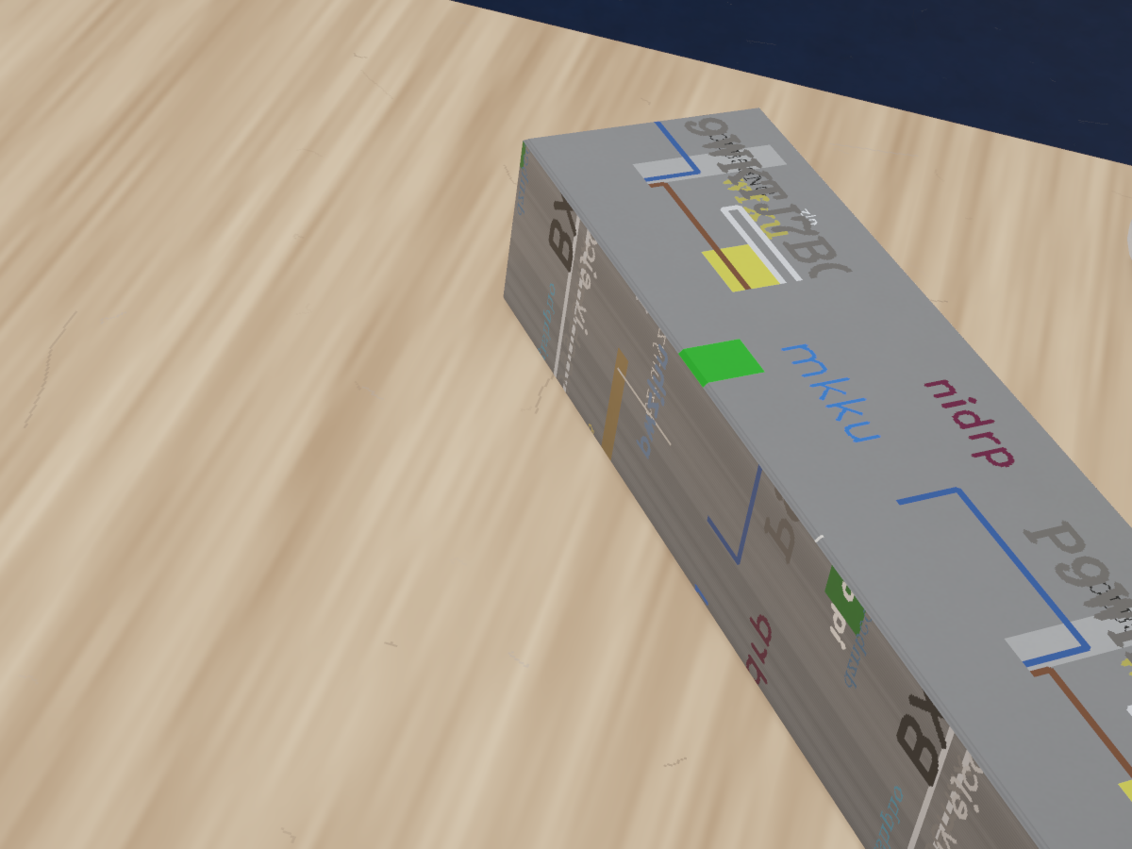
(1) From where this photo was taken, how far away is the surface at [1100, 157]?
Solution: 193.5cm
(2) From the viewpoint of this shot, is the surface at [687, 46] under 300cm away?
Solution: yes
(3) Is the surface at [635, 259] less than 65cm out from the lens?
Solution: yes
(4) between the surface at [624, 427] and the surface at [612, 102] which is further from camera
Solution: the surface at [612, 102]
